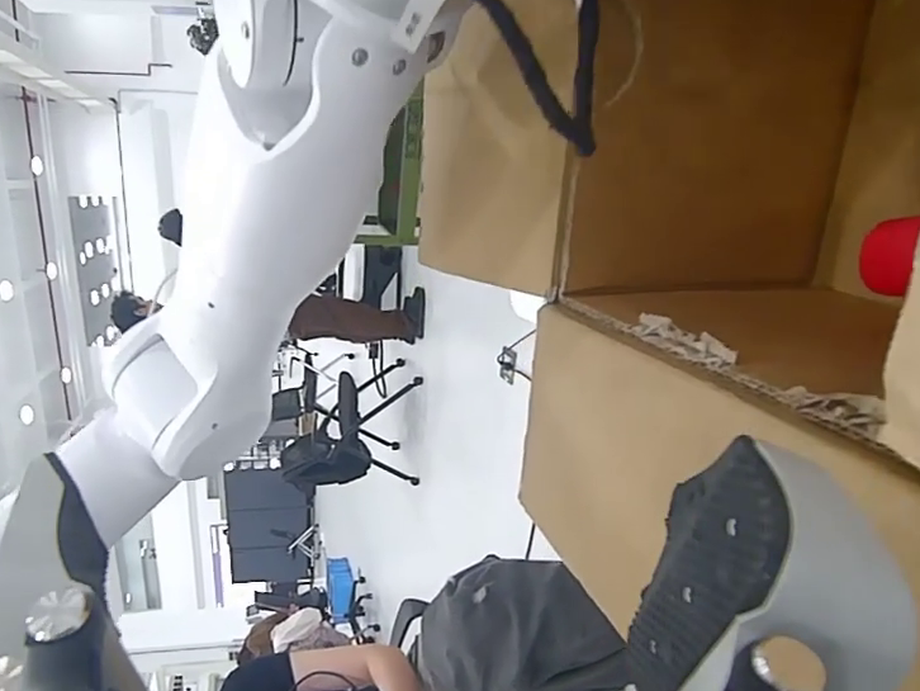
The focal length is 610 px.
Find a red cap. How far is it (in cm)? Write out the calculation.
Position in the image: (891, 259)
Edge pixels: (877, 295), (896, 218)
Apparent size = √((896 − 877)² + (295 − 218)²) = 79 px
True size ≈ 3.1 cm
Distance = focal length × true size / apparent size = 610 × 3.1 / 79 = 23.9 cm
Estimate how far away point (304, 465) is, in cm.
333.5
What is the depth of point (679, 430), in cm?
20.6
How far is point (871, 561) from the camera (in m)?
0.07
